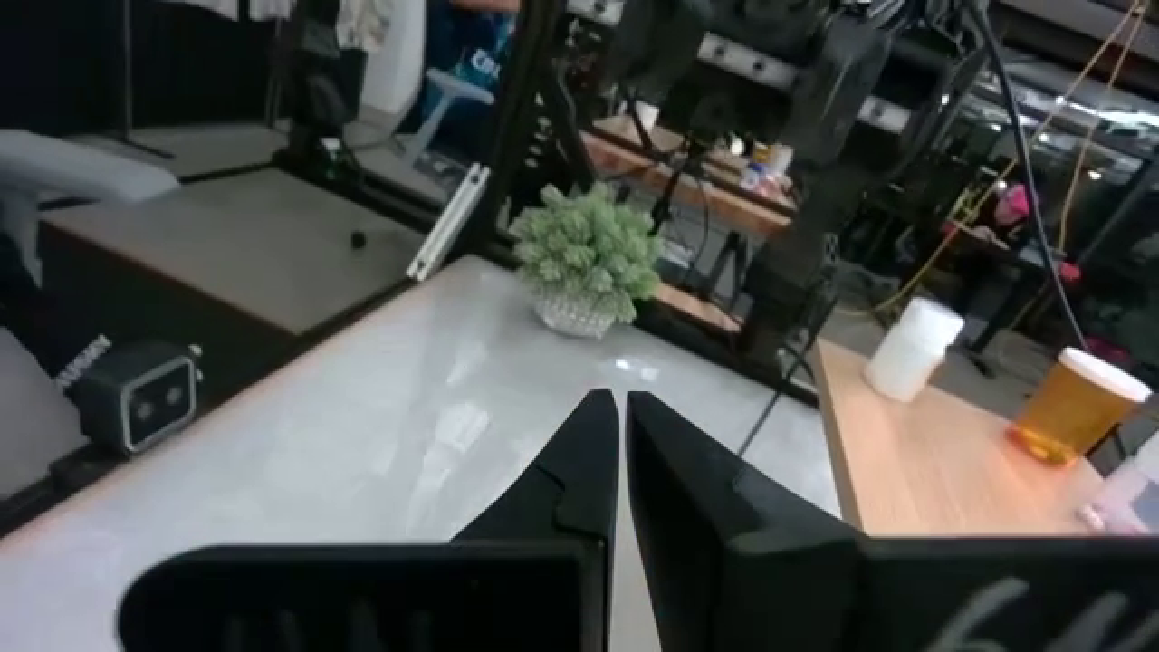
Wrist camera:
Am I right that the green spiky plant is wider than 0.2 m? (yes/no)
no

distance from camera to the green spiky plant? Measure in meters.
about 0.539 m

